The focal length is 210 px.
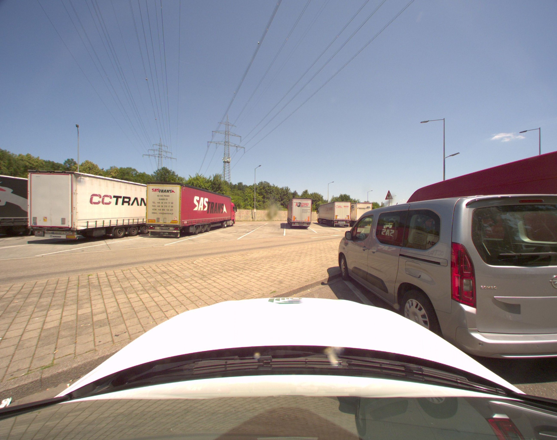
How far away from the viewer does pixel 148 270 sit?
554 cm

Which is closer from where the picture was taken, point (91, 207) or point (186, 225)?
point (91, 207)

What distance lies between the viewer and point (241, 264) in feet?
21.0

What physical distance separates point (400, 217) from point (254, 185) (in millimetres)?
55353

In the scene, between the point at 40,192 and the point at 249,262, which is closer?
the point at 249,262

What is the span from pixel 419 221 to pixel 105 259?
998cm

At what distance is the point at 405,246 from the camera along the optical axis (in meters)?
2.79

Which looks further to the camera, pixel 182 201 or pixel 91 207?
pixel 182 201

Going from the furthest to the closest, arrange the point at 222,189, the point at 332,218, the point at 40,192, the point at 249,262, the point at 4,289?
the point at 222,189 → the point at 332,218 → the point at 40,192 → the point at 249,262 → the point at 4,289

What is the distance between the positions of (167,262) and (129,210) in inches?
469

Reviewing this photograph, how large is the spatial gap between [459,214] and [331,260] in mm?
5211

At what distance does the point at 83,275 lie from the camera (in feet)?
16.3

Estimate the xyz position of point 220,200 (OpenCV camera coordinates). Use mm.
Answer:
(-7129, -2059, 23946)

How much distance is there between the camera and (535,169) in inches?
132

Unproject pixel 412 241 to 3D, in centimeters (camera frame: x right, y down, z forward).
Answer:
(166, 29, 265)

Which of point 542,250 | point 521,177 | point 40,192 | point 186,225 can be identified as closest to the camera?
point 542,250

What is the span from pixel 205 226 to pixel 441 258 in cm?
2007

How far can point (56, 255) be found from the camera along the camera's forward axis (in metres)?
9.14

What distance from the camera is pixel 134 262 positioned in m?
7.04

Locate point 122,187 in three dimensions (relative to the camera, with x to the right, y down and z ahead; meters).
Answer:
(-11.26, -2.19, 14.65)

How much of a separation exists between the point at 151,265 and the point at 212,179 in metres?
44.0

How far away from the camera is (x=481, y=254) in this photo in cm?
214

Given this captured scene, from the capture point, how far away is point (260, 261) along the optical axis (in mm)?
6841
